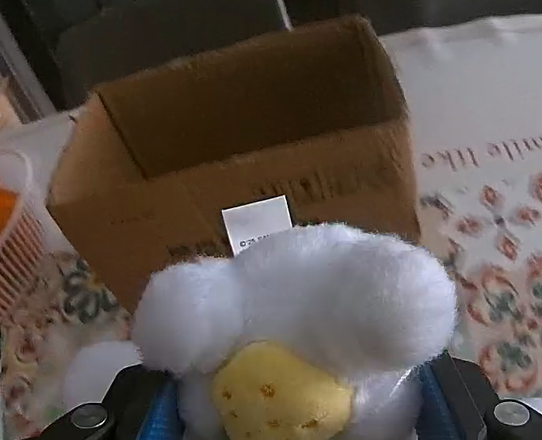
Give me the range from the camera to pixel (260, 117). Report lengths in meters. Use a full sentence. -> Pixel (260, 117) appears at a camera distance of 0.417 m.
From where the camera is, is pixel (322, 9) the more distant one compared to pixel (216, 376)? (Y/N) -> Y
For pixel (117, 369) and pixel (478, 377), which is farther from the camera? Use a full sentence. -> Of pixel (117, 369) and pixel (478, 377), the one sitting further away is pixel (117, 369).
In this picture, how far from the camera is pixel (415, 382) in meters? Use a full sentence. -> Measured from the camera, pixel (415, 382) is 0.096 m away.
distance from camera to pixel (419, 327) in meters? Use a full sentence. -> The distance from the camera to pixel (419, 327) comes out to 0.079 m.
